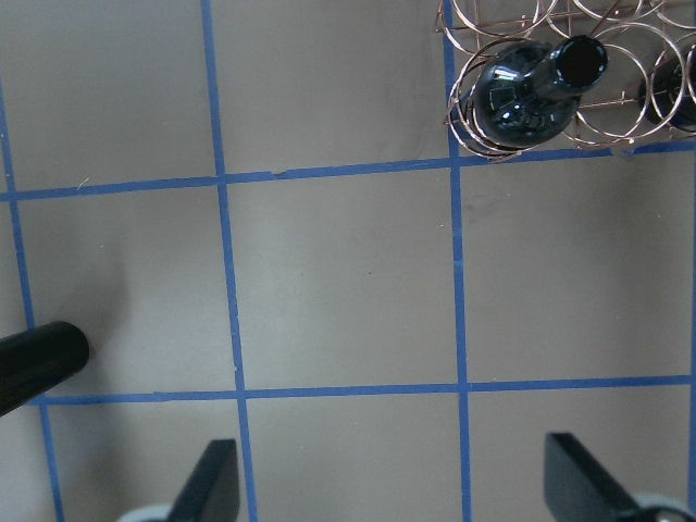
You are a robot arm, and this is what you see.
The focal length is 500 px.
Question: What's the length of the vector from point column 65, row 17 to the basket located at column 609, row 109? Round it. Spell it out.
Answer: Fifty-seven centimetres.

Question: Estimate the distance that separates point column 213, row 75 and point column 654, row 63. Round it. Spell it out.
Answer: Forty-four centimetres.

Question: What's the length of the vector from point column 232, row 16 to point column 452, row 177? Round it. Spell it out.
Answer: Twenty-eight centimetres.

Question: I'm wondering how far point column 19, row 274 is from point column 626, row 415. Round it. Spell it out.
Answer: Sixty-nine centimetres.

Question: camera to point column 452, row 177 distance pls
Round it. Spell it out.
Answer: Fifty-one centimetres.

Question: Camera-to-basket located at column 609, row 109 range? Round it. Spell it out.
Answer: Forty-nine centimetres.

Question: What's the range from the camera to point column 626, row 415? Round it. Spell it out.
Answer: Fifty-three centimetres.

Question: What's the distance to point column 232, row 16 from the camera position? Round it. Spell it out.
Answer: Fifty-one centimetres.

